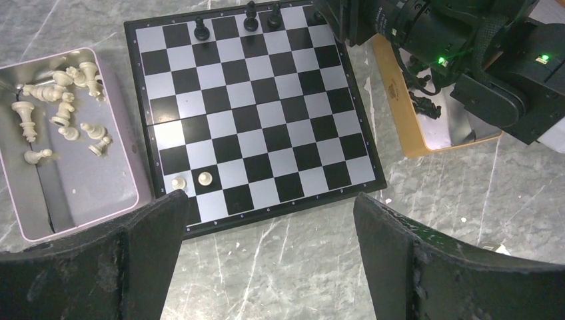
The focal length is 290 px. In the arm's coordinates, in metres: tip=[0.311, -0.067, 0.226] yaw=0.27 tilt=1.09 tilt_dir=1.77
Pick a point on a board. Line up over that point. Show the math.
Board: pixel (253, 113)
Spot straight below the gripper: (254, 209)
Error right in the image ≈ -0.005 m
Error up in the image ≈ 0.120 m
Image right, in the arm's axes = (cos(yaw), sin(yaw)) = (cos(0.27), sin(0.27)) = (0.964, 0.267)
Image up, in the arm's axes = (-sin(yaw), cos(yaw)) = (-0.267, 0.964)
Move = error right × image right + error up × image up = -0.005 × (0.964, 0.267) + 0.120 × (-0.267, 0.964) = (-0.037, 0.114) m
Target = tip + move = (0.311, -0.067) + (-0.037, 0.114) = (0.274, 0.047) m
Distance to move = √((-0.037)² + 0.114²) = 0.120 m
Lined up before moving (within 0.02 m)? 0.120 ≥ 0.02, so no
